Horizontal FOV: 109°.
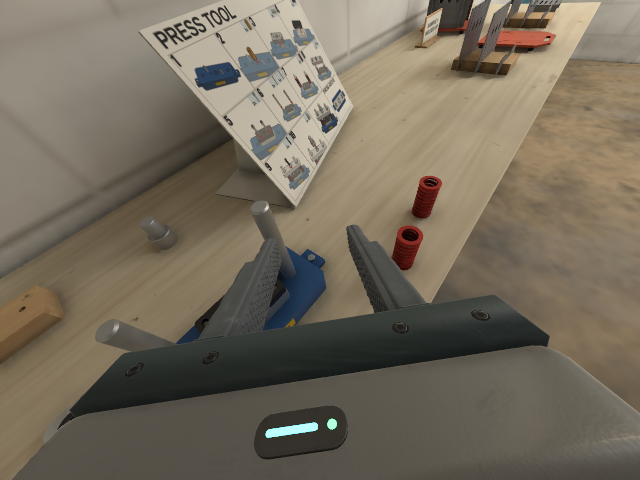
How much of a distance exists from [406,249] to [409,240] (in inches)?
1.10

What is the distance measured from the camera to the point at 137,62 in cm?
43.6

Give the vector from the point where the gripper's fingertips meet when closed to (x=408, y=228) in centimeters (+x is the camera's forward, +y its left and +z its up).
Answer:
(9.1, -12.2, 1.9)

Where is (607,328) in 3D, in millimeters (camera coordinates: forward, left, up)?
(995, -1250, -385)

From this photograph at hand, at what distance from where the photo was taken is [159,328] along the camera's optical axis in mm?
324

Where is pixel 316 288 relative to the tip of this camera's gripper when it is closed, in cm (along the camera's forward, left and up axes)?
(9.3, -0.2, -6.0)

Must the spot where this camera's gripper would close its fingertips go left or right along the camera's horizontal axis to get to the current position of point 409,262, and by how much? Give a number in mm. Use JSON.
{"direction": "right", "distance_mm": 131}

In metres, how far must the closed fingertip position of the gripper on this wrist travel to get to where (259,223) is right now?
0.06

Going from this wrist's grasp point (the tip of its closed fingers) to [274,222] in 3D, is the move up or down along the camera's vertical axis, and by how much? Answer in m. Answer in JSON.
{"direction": "up", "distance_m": 0.022}

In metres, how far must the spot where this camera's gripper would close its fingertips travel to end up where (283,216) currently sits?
0.23

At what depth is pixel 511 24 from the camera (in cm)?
92.6

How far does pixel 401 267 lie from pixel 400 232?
0.197 ft

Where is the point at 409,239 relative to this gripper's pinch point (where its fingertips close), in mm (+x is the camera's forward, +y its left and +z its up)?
(107, -130, 4)

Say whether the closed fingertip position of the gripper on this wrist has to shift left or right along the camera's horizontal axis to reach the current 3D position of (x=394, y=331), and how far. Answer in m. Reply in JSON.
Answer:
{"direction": "right", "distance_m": 0.028}

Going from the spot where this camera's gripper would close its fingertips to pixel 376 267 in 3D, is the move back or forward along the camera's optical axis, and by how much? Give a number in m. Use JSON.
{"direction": "back", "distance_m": 0.083}

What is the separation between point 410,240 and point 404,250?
0.02 m

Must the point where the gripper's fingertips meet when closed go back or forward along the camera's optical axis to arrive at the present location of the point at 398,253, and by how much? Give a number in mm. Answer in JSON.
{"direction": "forward", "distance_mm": 101}

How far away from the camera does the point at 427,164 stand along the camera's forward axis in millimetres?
472

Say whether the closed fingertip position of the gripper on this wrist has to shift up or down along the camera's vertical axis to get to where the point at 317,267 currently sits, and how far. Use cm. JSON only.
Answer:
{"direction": "down", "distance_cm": 3.5}

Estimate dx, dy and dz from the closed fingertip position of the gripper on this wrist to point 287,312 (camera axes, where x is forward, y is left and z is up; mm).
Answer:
(76, 34, -86)
